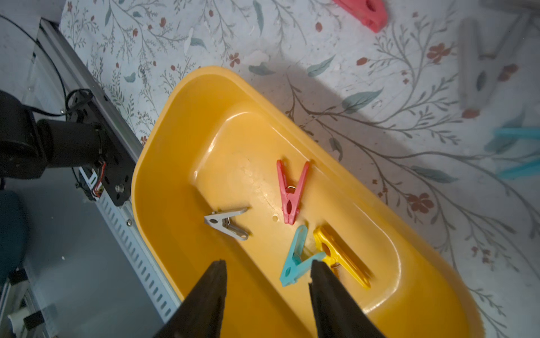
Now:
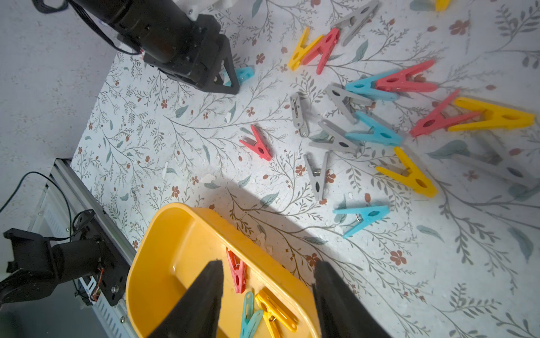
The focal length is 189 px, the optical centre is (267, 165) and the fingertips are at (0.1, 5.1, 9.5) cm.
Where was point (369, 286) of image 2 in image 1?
[518, 260]
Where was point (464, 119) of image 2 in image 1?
out of view
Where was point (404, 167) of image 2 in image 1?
out of view
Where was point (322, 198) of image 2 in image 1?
[477, 106]
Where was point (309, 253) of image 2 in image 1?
[415, 192]
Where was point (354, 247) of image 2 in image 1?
[511, 196]
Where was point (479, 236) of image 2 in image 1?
out of view
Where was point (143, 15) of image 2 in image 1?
out of view
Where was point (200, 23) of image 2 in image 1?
out of view
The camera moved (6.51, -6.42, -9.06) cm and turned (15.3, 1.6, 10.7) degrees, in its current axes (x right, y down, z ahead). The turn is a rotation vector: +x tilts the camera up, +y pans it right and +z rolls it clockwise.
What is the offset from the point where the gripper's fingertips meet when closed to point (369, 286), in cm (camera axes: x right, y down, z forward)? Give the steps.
In image 1: (518, 260)
Lens distortion: small
Corrected for the turn = (518, 260) rotated by (-15.3, -1.6, -10.7) degrees = (559, 270)
Parallax in x = 559 - 369 = 190 px
Pixels from centre = 559 - 267 = 292 px
Depth = (focal length * move right - pixels from centre * move ahead) / parallax = (189 * 6.51 - 292 * (-9.06)) / 190 = (1230.39 - (-2645.52)) / 190 = 3875.91 / 190 = 20.4 cm
Right of the camera ~ 11.1 cm
Down from the camera ~ 12.2 cm
Offset = (right, down, depth) - fingertips = (11.1, 12.2, 20.4) - (0.1, 5.1, 9.5) = (11.0, 7.1, 10.9) cm
Would closing now pinch that exact spot? no
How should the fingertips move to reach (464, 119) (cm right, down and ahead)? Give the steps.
In image 1: out of view, so can't triangulate
Estimated depth ~ 18.4 cm
Right of the camera ~ 19.3 cm
Down from the camera ~ -4.2 cm
Offset = (right, down, depth) - fingertips = (19.3, -4.2, 18.4) - (0.1, 5.1, 9.5) = (19.2, -9.3, 8.9) cm
Would closing now pinch that exact spot? no
